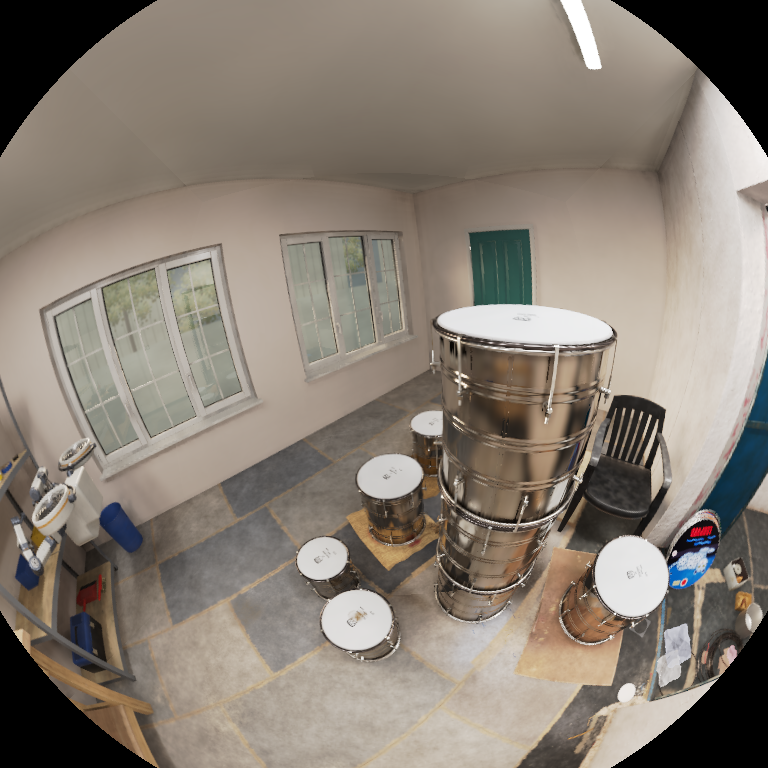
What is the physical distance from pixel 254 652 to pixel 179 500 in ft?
5.502

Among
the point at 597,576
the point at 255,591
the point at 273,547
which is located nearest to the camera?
the point at 597,576

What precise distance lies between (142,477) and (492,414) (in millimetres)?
2705

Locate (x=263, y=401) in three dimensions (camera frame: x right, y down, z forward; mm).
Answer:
(-1157, 168, 2401)

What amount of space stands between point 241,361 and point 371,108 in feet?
7.507

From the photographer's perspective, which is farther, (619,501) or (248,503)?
(248,503)

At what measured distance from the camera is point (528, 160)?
1.720m

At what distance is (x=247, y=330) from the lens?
214.7cm

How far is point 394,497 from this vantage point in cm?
132.1

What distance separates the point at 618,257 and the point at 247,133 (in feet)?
10.872

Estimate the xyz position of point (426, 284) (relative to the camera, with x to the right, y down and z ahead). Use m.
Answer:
(0.610, -1.428, 3.648)

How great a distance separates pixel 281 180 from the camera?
1931 mm

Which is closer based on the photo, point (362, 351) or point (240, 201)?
point (240, 201)

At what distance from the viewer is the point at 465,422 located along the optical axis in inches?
21.64

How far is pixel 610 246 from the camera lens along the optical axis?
176.5cm

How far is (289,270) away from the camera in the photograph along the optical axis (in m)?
2.349

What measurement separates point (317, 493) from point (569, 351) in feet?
6.869

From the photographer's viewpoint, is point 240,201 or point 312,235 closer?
point 240,201

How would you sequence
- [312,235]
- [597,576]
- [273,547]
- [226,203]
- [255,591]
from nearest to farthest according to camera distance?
[597,576], [255,591], [273,547], [226,203], [312,235]

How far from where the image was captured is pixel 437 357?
158.37 inches

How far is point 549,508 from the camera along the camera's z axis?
54.0 cm

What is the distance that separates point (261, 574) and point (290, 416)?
5.315ft

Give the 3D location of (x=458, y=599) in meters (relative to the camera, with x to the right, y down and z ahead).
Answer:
(0.329, 0.950, 0.887)
